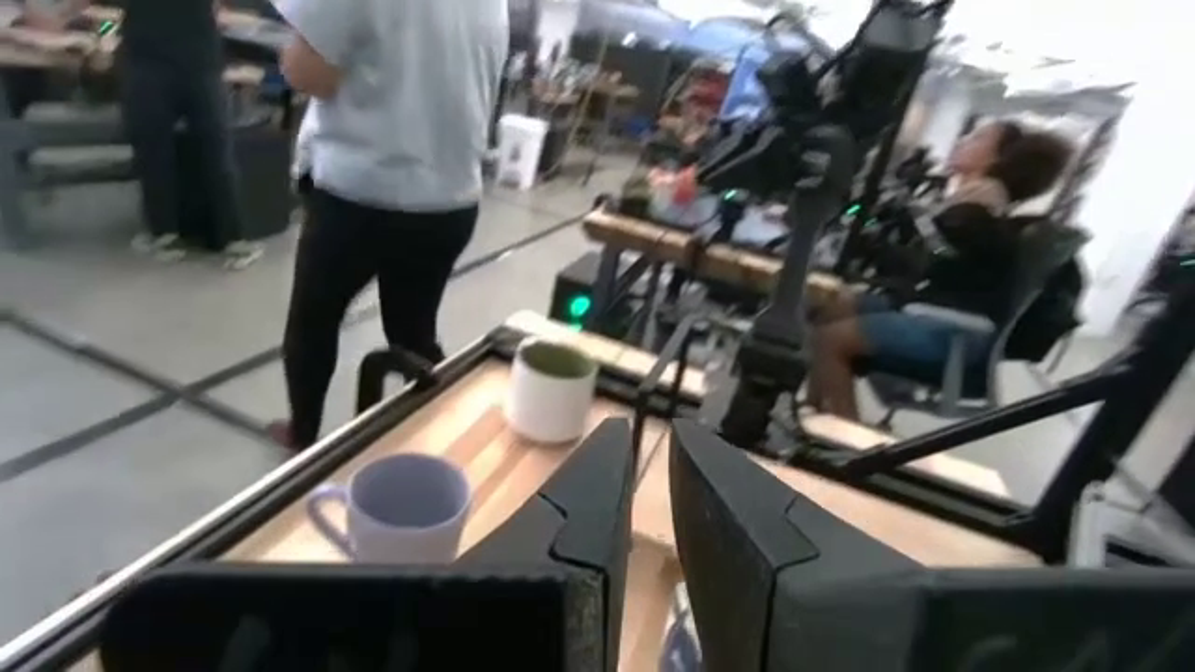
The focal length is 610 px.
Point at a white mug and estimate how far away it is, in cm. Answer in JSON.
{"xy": [553, 372], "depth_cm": 72.7}
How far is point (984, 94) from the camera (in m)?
3.799
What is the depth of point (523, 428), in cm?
70.6
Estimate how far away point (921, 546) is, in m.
0.596
